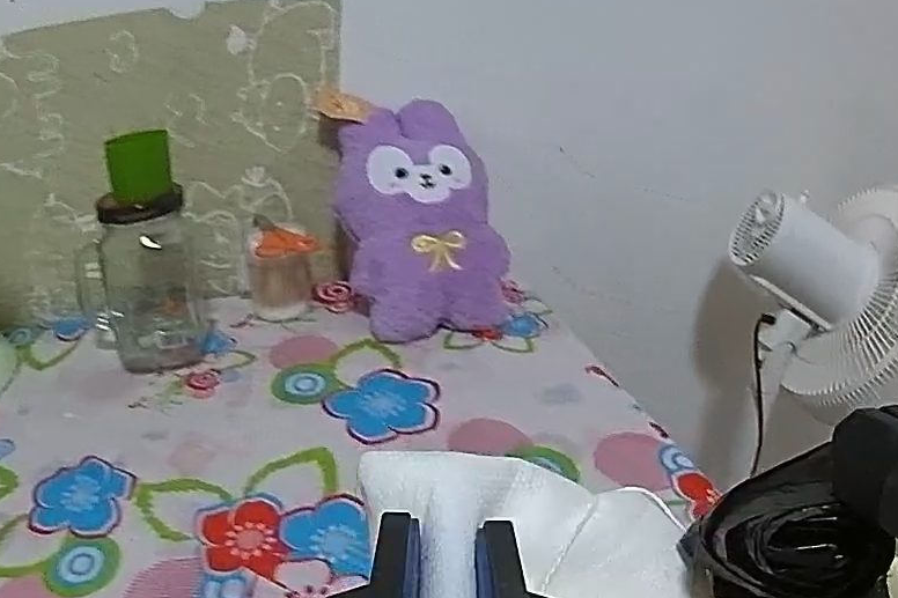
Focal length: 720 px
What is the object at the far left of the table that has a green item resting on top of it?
A clear glass jar with a handle
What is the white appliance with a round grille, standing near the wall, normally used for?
It is normally used to circulate air and keep people cool.
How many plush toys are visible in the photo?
One
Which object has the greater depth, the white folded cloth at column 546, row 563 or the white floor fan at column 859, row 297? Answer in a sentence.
For the white folded cloth at column 546, row 563 versus the white floor fan at column 859, row 297, the deeper object is the white floor fan.
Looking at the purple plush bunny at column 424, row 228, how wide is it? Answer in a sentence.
Side to side, the width of the purple plush bunny at column 424, row 228 is about 12.5 cm.
